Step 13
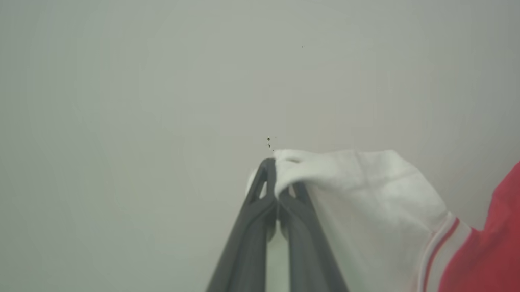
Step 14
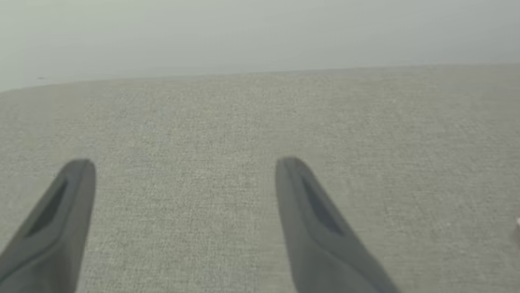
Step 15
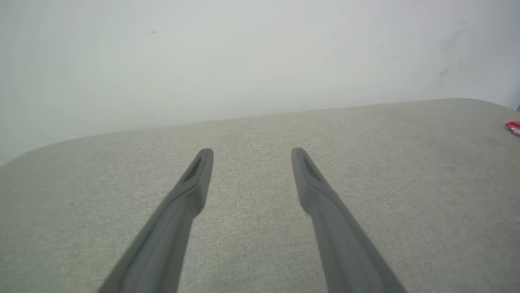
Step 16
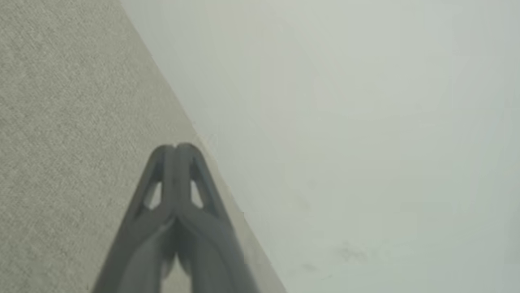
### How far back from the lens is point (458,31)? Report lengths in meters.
0.642 meters.

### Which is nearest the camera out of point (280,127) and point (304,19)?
Point (304,19).

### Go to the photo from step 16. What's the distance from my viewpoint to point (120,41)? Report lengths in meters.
0.337 meters.

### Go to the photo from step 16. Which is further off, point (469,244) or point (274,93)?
Point (469,244).

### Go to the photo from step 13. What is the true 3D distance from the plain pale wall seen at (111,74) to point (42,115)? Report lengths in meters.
0.109 meters.

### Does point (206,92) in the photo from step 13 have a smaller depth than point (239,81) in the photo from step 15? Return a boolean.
True

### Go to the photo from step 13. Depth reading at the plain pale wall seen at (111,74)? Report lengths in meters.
0.362 meters.

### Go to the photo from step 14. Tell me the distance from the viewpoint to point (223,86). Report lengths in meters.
0.449 meters.

